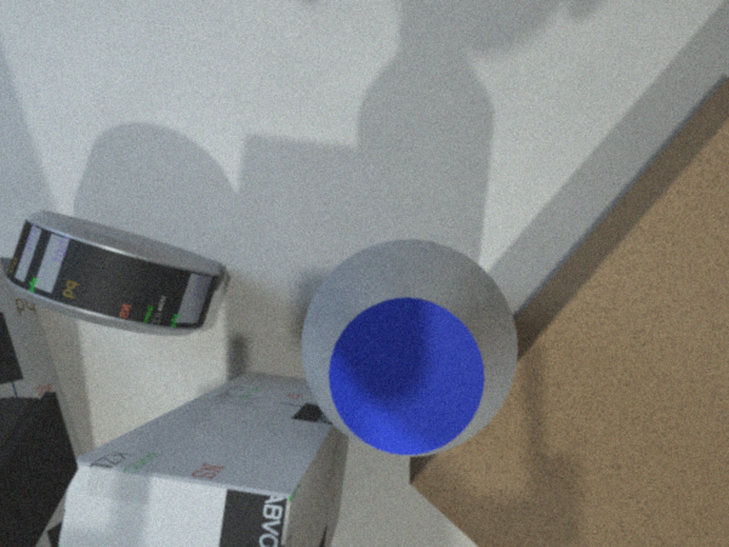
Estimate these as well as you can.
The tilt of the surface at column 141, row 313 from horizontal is 42°.
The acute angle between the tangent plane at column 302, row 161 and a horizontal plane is 0°.
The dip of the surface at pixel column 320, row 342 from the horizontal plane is 64°.
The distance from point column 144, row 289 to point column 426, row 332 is 16 centimeters.
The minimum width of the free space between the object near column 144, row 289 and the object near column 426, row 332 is 6 centimeters.
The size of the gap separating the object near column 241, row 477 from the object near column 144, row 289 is 3 centimeters.
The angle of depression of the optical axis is 85°.
